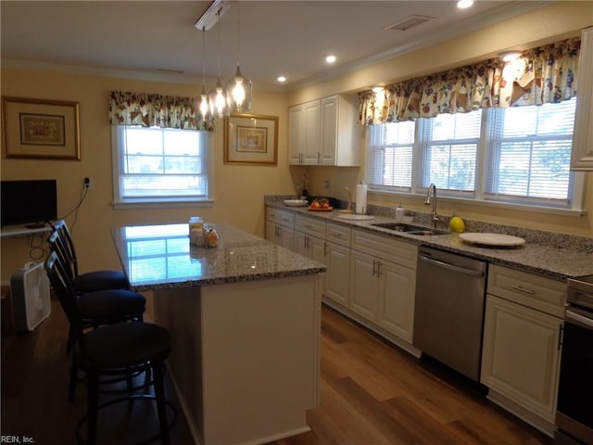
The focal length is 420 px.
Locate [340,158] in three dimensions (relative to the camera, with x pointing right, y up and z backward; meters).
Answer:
(0.48, 0.70, -4.59)

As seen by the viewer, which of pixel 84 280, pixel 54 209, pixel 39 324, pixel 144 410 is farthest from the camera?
pixel 54 209

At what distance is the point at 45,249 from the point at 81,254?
342 mm

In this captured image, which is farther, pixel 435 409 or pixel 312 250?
pixel 312 250

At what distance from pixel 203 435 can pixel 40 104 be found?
394 cm

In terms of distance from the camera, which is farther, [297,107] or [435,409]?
[297,107]

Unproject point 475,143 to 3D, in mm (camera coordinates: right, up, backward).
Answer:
(1439, 636, -3408)

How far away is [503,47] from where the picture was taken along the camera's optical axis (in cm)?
278

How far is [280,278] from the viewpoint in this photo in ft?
6.85

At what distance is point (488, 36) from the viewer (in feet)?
9.43

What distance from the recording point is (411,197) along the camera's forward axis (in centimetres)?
403

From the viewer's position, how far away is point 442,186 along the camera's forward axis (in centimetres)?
376

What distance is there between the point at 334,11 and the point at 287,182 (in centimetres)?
308

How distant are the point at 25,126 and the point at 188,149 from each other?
168 cm

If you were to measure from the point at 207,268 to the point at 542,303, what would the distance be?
1732mm

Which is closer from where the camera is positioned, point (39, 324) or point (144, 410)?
point (144, 410)

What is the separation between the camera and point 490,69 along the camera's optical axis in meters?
3.05

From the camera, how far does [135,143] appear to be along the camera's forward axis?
4.91m

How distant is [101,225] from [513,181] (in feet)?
13.6

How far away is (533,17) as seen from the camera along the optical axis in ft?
8.52

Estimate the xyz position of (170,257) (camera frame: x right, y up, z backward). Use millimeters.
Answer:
(-696, -193, -2354)

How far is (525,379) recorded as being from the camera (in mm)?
2307

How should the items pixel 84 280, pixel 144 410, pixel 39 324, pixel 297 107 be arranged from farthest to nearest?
pixel 297 107, pixel 39 324, pixel 84 280, pixel 144 410
